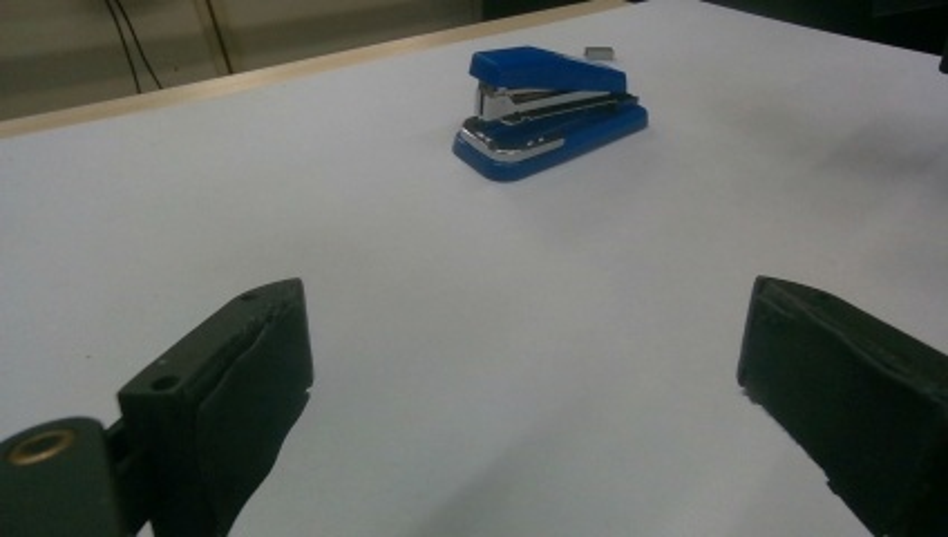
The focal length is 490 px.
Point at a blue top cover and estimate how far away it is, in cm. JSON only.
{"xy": [524, 66], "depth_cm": 26.2}
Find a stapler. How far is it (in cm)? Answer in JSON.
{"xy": [557, 106], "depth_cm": 29.6}
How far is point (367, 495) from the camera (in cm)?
14.8
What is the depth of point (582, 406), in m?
0.172
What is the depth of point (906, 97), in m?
0.382
